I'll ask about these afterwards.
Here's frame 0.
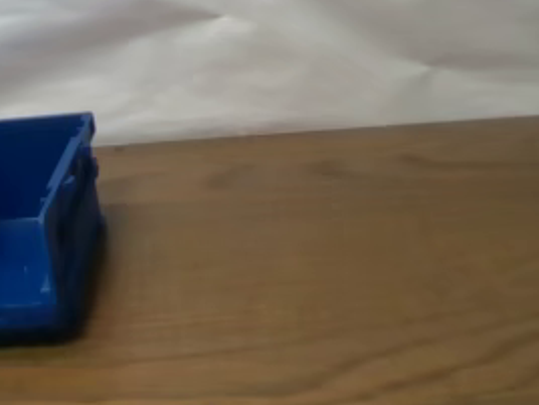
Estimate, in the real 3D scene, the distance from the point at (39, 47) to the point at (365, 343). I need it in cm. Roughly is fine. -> 38cm
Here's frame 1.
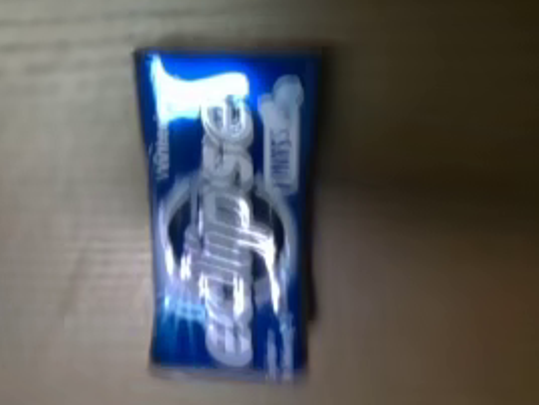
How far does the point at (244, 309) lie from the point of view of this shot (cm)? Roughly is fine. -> 15cm
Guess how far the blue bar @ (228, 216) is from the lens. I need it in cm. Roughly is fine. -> 15cm
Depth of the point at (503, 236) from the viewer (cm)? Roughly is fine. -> 17cm
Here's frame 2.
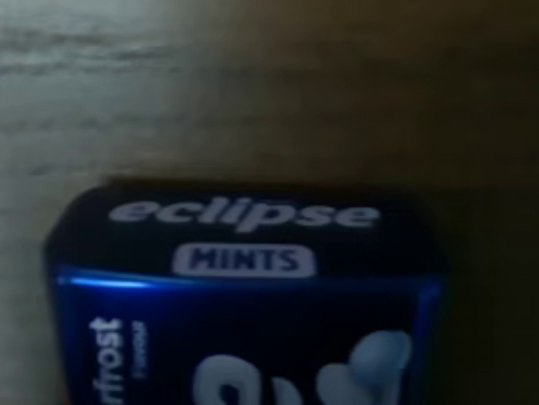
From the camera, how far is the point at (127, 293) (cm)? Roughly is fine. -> 6cm
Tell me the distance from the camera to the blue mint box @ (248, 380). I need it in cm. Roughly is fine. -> 7cm
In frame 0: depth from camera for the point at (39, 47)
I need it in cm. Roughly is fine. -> 56cm
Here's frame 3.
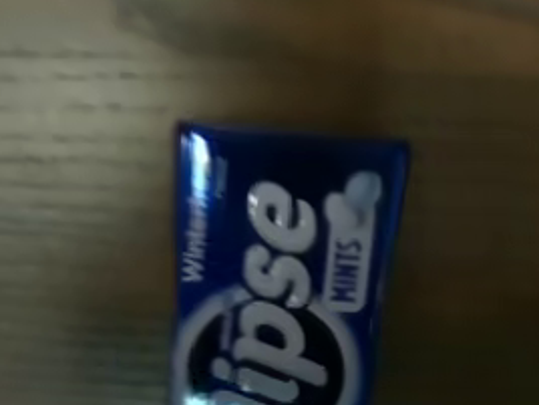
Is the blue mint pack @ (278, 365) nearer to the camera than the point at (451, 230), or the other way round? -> the blue mint pack @ (278, 365)
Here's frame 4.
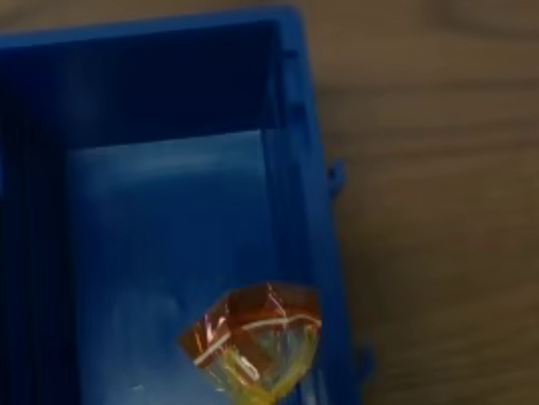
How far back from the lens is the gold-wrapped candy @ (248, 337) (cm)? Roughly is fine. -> 9cm
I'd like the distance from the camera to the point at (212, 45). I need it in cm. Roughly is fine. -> 20cm
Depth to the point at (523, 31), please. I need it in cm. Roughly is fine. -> 29cm
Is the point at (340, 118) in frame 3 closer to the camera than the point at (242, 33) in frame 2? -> no
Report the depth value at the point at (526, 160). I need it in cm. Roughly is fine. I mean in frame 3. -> 13cm
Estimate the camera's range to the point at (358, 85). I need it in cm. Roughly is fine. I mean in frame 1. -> 16cm
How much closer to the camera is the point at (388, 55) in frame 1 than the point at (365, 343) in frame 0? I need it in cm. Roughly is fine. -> 21cm
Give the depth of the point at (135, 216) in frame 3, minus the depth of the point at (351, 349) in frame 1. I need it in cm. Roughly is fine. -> -5cm
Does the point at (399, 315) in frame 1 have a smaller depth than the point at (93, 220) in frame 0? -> yes
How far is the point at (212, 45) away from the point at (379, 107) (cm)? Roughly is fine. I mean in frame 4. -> 10cm
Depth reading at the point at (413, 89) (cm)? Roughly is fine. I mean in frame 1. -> 16cm
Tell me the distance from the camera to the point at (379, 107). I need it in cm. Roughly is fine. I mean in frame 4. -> 28cm
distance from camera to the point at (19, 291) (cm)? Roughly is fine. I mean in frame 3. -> 13cm
